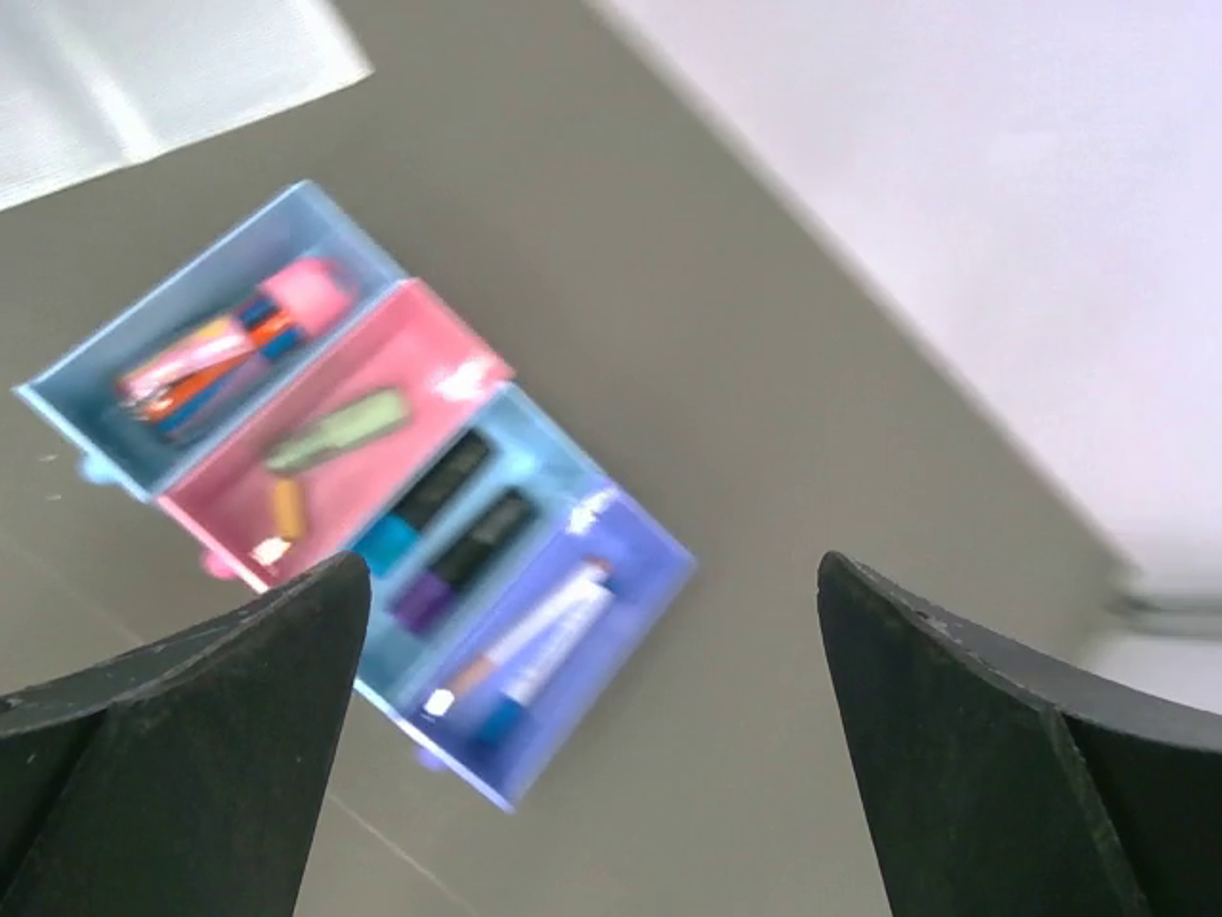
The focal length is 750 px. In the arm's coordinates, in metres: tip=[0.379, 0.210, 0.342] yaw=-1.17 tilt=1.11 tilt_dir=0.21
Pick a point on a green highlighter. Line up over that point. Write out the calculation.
Green highlighter: at (379, 411)
Going straight down, the gripper lands at: (409, 597)
Gap right in the image ≈ -0.023 m
Gap up in the image ≈ 0.109 m
Image right, in the arm's axes = (cos(yaw), sin(yaw)) = (cos(-1.17), sin(-1.17)) = (0.390, -0.921)
Image up, in the arm's axes = (-sin(yaw), cos(yaw)) = (0.921, 0.390)
Move = gap right × image right + gap up × image up = -0.023 × (0.390, -0.921) + 0.109 × (0.921, 0.390) = (0.091, 0.064) m
New position = tip + move = (0.379, 0.210) + (0.091, 0.064) = (0.470, 0.274) m
Length of the move = √(0.091² + 0.064²) = 0.111 m
Already lined up (within 0.02 m)? 0.111 ≥ 0.02, so no
